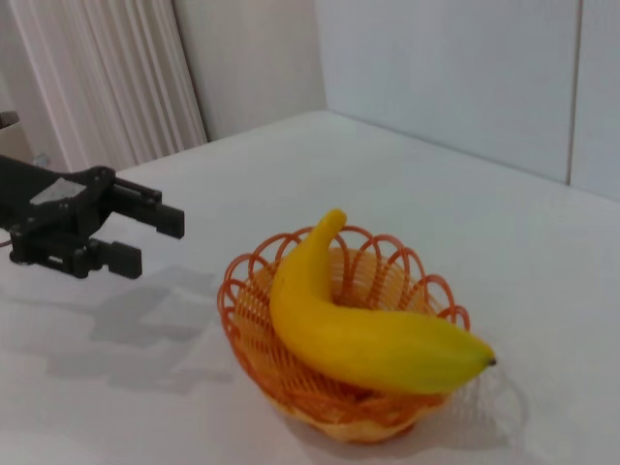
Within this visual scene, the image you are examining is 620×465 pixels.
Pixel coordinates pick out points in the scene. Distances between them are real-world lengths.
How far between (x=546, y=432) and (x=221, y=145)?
555 mm

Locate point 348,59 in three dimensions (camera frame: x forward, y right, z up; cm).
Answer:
(72.0, 3.9, 21.3)

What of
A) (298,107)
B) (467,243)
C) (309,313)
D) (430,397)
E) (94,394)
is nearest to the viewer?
(430,397)

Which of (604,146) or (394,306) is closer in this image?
(394,306)

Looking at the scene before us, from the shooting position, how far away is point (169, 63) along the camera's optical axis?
1.59 m

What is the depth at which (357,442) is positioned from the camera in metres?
0.29

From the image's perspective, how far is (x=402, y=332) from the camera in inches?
9.98

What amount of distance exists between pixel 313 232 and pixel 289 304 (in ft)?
0.22

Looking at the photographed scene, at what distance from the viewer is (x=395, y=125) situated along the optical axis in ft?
2.25

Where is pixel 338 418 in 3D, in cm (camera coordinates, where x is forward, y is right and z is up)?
(26.1, 1.0, -8.2)

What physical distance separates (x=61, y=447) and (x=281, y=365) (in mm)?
125

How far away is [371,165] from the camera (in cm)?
60.8

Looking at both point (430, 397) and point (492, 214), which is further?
point (492, 214)

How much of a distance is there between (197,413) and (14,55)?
152.4 centimetres

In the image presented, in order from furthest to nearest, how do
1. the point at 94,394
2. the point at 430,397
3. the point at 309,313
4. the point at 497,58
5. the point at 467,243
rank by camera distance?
the point at 497,58
the point at 467,243
the point at 94,394
the point at 309,313
the point at 430,397

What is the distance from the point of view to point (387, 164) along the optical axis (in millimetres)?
604

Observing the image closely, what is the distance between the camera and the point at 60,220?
0.33m

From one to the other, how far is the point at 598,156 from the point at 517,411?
26.0 centimetres

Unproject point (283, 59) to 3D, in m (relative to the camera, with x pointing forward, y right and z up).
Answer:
(1.052, -0.059, 0.312)

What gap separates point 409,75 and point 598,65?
224mm

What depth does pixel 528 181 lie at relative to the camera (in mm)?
518

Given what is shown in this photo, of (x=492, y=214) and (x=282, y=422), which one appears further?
(x=492, y=214)

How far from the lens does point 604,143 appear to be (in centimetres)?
45.8
